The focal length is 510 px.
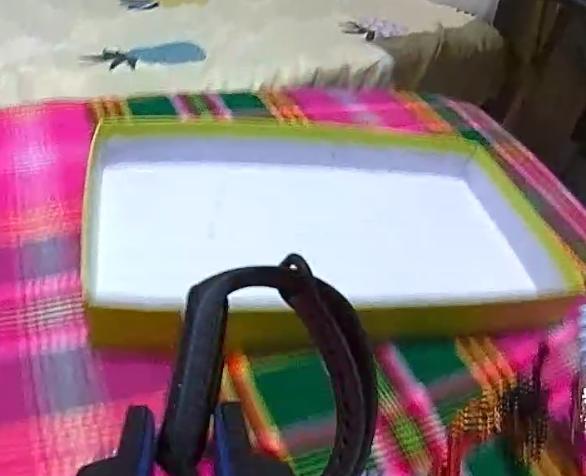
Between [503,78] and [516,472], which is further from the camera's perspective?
[503,78]

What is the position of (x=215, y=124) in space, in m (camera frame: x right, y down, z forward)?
(-0.047, -0.072, 0.315)

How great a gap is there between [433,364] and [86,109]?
11.87 inches

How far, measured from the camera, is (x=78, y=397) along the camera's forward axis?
0.188 metres

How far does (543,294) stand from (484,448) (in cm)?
9.2

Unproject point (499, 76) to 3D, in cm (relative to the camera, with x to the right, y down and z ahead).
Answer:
(54.7, -41.4, 120.2)

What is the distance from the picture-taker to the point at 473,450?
0.214m

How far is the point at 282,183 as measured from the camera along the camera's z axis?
33.1cm

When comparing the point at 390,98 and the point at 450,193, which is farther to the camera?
the point at 390,98

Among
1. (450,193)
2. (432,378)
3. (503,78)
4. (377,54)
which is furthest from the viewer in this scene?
(503,78)

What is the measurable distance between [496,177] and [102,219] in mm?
274

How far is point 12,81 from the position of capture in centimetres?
53.4

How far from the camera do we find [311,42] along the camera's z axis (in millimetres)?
803

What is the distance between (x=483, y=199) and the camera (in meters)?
0.371

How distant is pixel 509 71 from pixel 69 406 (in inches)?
52.84

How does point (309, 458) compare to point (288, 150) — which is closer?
point (309, 458)

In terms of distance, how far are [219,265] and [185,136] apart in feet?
0.321

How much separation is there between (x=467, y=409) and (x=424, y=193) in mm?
177

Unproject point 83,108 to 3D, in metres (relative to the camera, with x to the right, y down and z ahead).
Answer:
(-0.156, -0.102, 0.360)

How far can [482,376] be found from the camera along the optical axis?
248 millimetres

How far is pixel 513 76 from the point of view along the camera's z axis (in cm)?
121.8

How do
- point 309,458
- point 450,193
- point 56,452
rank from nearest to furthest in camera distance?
point 56,452 → point 309,458 → point 450,193

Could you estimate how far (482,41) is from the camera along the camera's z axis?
1.100 m
